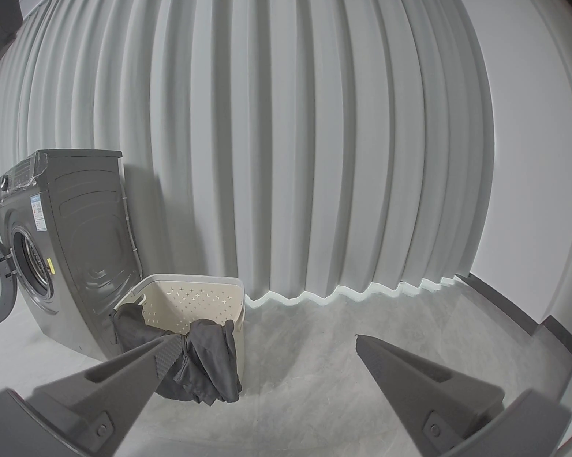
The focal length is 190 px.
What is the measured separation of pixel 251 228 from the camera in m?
0.903

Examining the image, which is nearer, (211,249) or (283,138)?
(283,138)

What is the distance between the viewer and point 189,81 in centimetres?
74.2

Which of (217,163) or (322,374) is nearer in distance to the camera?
(322,374)

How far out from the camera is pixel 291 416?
443mm

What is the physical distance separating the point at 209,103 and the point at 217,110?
4.8cm

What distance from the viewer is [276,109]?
0.824 meters

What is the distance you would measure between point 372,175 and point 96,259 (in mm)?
1277

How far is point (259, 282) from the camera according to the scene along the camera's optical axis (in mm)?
1007

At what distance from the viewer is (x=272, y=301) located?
1.047 meters

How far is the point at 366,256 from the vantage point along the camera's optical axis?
1.039m

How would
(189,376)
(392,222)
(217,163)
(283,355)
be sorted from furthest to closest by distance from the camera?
(392,222)
(217,163)
(283,355)
(189,376)

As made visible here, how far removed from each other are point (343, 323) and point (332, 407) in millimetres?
450

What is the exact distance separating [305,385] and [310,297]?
0.550m

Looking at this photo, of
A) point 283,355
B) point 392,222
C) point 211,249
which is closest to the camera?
point 283,355

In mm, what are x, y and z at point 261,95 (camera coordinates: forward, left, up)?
(768, 97, 607)

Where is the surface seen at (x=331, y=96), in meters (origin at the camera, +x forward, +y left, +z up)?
(0.794, -0.222, 0.616)

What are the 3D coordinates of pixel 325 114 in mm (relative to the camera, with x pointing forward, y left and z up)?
(832, -195, 540)

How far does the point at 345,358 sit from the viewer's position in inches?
26.74

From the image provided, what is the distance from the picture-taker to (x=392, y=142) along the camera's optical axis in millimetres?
893

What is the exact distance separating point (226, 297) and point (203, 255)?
435mm

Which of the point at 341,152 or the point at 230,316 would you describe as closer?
the point at 230,316

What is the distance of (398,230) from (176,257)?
1.245 meters
